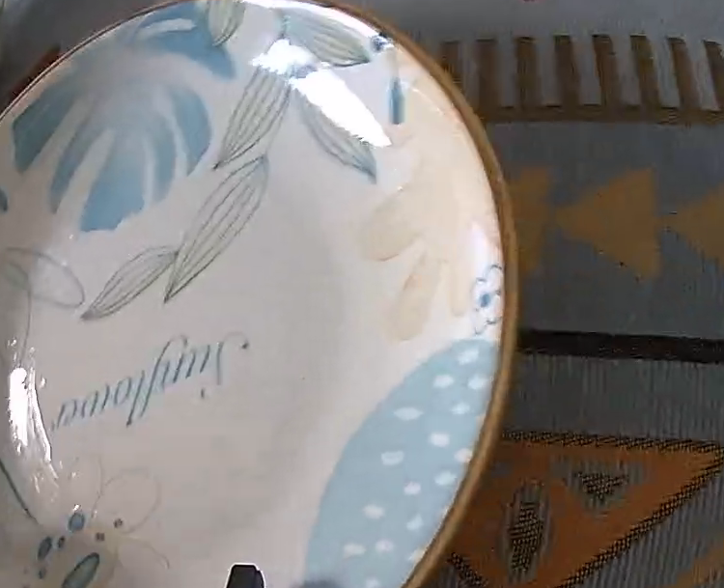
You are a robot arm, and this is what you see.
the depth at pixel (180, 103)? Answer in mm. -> 146 millimeters
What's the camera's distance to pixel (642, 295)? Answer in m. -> 0.118 meters
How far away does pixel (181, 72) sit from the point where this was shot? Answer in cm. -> 14.9 centimeters
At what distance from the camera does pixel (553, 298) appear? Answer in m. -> 0.125 meters
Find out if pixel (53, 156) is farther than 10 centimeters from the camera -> yes
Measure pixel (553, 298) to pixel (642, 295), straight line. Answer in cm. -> 2.0 centimeters
